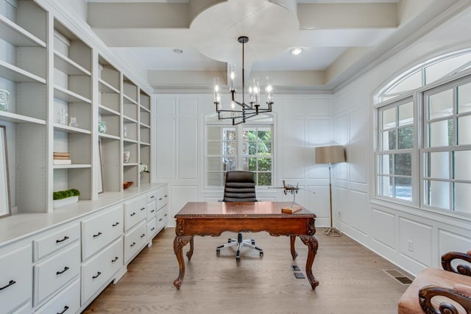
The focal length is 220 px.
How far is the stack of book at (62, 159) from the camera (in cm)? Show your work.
Endpoints: (53, 160), (71, 160)
True span ≈ 17.0 cm
Span in pixels = 71 - 53 = 18 px
Distance from the camera = focal length × true span / span in pixels = 220 × 17.0 / 18 = 207.8 cm
